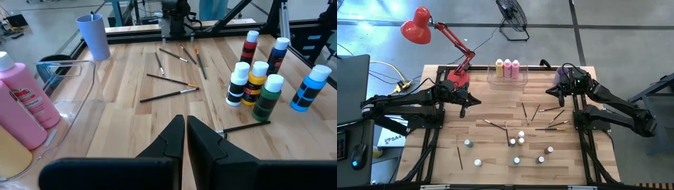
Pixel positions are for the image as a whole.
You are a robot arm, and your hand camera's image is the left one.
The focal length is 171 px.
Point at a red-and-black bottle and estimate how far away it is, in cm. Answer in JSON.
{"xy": [250, 47], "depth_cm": 45.8}
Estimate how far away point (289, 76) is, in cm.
45.9
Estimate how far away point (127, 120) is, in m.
0.374
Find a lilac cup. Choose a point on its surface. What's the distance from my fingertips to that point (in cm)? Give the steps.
Where the fingertips would meet: at (185, 126), depth ≈ 11.0 cm
Lilac cup: at (94, 36), depth ≈ 52.0 cm
Forward = object depth - fingertip depth = 52.0 - 11.0 = 41.0 cm
Right of the fingertips ≈ -24.1 cm
Down from the fingertips ≈ -20.4 cm
Distance = sqrt(forward^2 + right^2 + down^2) = sqrt(41.0^2 + (-24.1)^2 + (-20.4)^2) = 51.7 cm
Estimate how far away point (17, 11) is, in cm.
401.1
